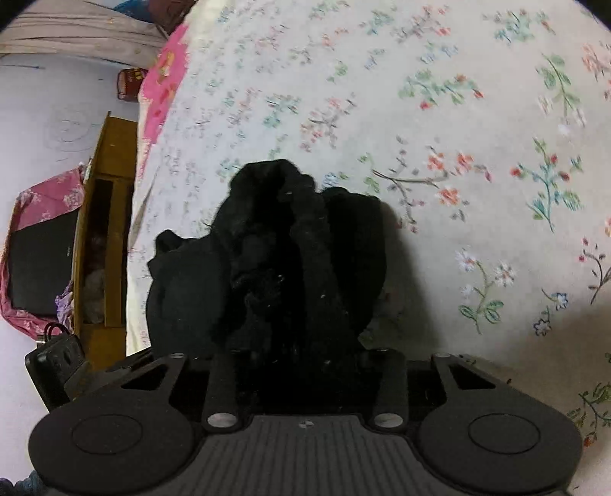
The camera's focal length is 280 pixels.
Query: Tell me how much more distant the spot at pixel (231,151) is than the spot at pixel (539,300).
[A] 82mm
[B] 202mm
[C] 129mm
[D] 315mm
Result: [B] 202mm
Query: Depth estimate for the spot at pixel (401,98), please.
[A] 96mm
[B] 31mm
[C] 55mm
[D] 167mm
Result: [D] 167mm
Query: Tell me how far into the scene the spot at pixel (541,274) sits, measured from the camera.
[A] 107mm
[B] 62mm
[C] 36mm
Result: [A] 107mm
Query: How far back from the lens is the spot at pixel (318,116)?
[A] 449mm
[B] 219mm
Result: [B] 219mm
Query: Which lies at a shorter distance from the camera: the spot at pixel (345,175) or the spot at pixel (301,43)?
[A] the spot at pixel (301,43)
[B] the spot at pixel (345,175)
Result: [B] the spot at pixel (345,175)
